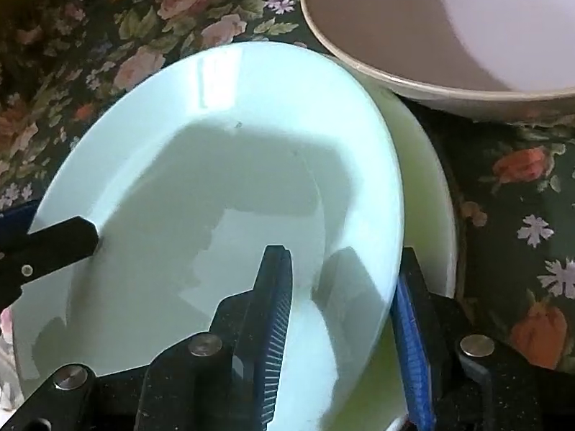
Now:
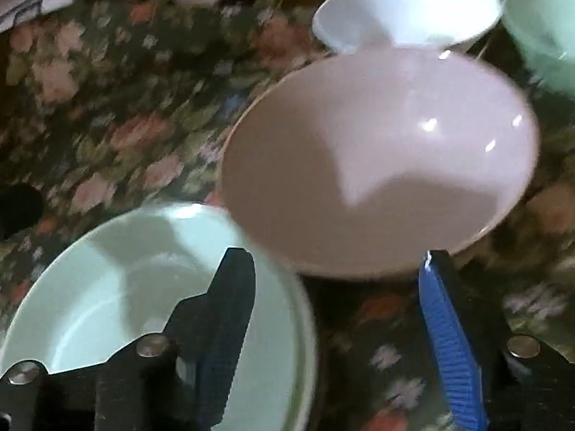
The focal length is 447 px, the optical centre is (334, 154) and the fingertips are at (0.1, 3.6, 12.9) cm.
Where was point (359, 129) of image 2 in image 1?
out of view
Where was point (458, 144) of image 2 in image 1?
out of view
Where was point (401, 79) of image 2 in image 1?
out of view
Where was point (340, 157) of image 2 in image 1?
out of view
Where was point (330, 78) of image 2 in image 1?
out of view
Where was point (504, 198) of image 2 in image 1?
out of view
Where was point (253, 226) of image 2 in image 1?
[354, 54]
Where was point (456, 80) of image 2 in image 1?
out of view
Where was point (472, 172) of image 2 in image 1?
out of view
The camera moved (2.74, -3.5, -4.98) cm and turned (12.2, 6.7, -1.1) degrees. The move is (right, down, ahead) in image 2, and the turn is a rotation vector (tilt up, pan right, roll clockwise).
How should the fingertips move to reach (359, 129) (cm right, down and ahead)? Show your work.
Same point in image 1: out of view, so can't triangulate
Estimated depth ≈ 27.6 cm
Right of the camera = (x − centre x) × depth ÷ focal length = (359 − 334) × 27.6 ÷ 447 = 1.5 cm
Down from the camera = (y − centre y) × depth ÷ focal length = (129 − 154) × 27.6 ÷ 447 = -1.5 cm
From the fingertips = (right, down, depth) − fingertips = (1.5, -1.5, 27.6) − (0.1, 3.6, 12.9) = (1.4, -5.1, 14.7) cm
If I closed now, would that point be between the fingertips? no
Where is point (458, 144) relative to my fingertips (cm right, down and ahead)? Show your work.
Same point in image 1: out of view, so can't triangulate
Estimated depth ≈ 24.6 cm
Right of the camera ≈ 7.0 cm
Down from the camera ≈ -0.6 cm
From the fingertips = (right, down, depth) − fingertips = (7.0, -0.6, 24.6) − (0.1, 3.6, 12.9) = (6.9, -4.2, 11.7) cm
If I closed now, would that point be between the fingertips? no
